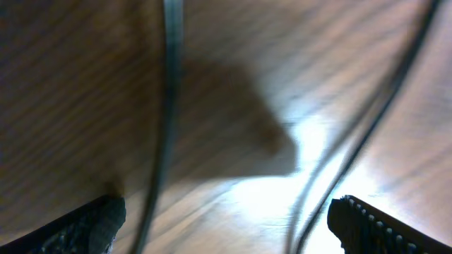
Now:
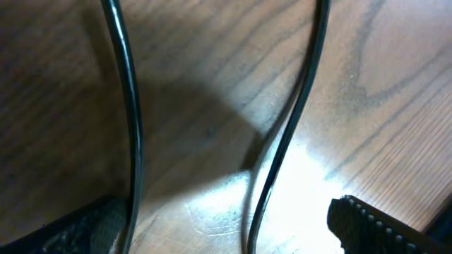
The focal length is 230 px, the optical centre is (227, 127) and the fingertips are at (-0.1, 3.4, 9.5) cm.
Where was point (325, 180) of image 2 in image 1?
[377, 195]
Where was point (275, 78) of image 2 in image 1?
[356, 83]
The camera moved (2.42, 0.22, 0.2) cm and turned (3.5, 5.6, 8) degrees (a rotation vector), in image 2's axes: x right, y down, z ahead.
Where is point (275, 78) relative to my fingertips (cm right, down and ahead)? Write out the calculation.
Match in image 1: (356, 83)
Lens distortion: small
Without the rotation = (356, 83) rotated by (-3.5, -5.6, -8) degrees = (321, 84)
Parallax in x = 321 − 275 = 46 px
Pixels from centre = 321 − 227 = 94 px
Depth = (focal length × move right − pixels from centre × move ahead) ÷ parallax = (230 × 2.42 − 94 × 0.2) ÷ 46 = (556.6 − 18.8) ÷ 46 = 537.8 ÷ 46 = 11.7 cm
Right of the camera = (x − centre x) × depth ÷ focal length = (275 − 227) × 11.7 ÷ 230 = 2.4 cm
Down from the camera = (y − centre y) × depth ÷ focal length = (78 − 127) × 11.7 ÷ 230 = -2.5 cm
From the fingertips = (right, down, depth) − fingertips = (2.4, -2.5, 11.7) − (-0.1, 3.4, 9.5) = (2.5, -5.9, 2.2) cm
Would the fingertips close on that exact spot? no
